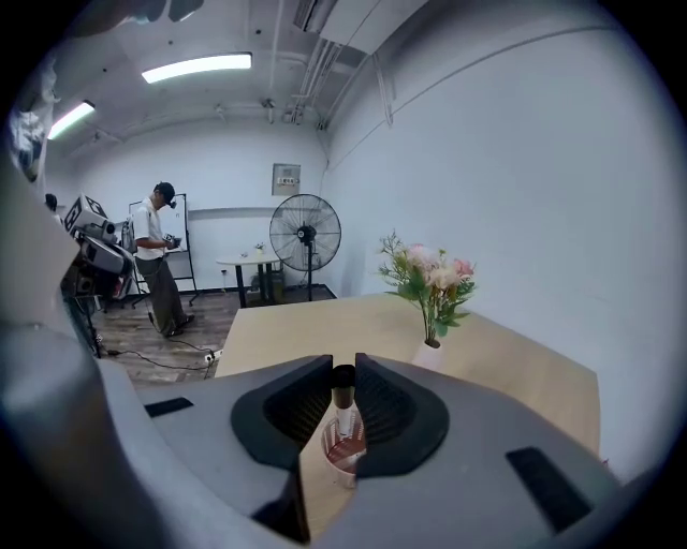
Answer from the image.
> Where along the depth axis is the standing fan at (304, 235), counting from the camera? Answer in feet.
5.3 feet
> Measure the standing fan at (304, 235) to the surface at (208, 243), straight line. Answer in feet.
6.1 feet
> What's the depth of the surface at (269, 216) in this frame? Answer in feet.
8.0 feet
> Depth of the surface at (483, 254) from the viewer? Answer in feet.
2.0 feet
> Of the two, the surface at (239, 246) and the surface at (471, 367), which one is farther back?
the surface at (239, 246)
